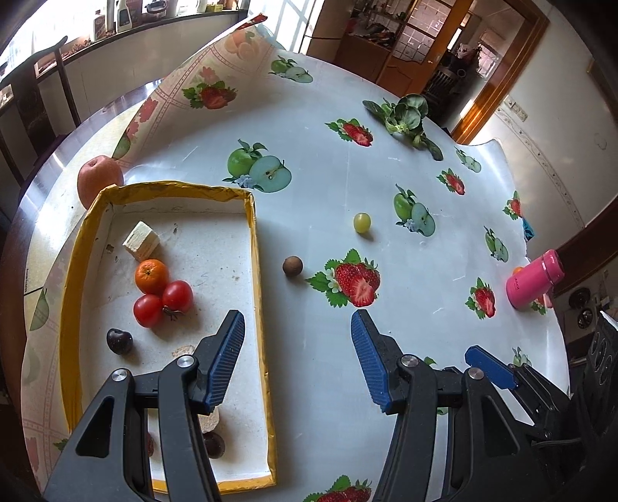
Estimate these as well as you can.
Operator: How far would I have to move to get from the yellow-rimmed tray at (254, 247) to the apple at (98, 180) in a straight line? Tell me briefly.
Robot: Just about 212 mm.
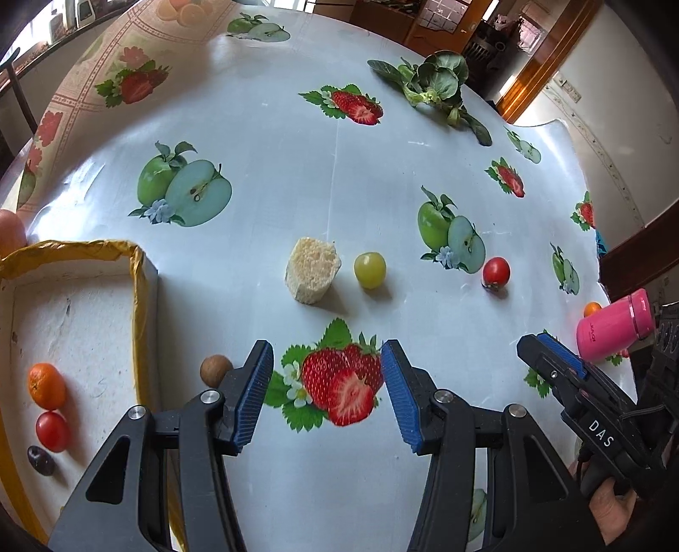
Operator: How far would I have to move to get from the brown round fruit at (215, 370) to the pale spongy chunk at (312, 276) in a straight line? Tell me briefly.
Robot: Just about 80 mm.
